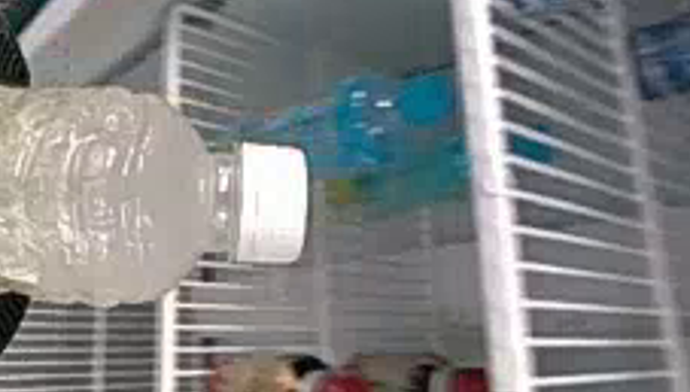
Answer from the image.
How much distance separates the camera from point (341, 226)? 0.731m
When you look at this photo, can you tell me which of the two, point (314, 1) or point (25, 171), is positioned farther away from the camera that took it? point (314, 1)
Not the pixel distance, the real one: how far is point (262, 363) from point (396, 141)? 0.181m
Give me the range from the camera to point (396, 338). 0.715m
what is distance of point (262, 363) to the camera 0.468m
